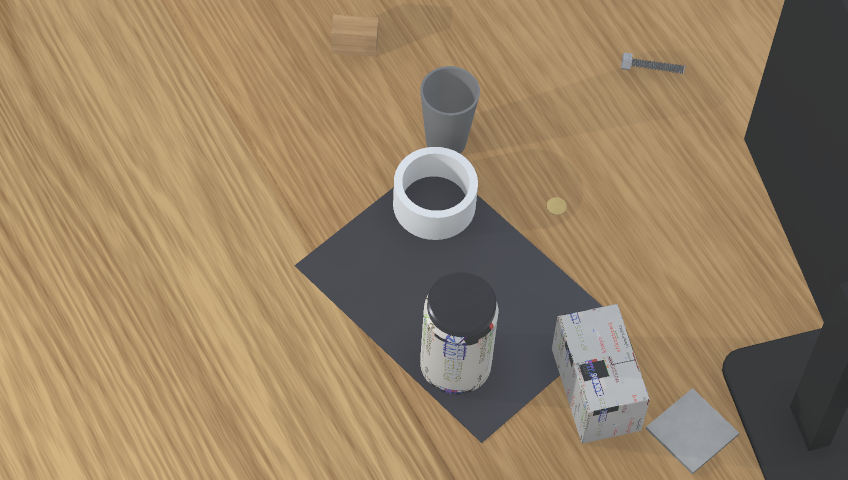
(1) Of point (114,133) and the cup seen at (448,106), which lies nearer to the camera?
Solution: cup seen at (448,106)
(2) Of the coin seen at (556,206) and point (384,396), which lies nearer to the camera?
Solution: coin seen at (556,206)
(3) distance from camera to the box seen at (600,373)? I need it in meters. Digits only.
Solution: 2.26
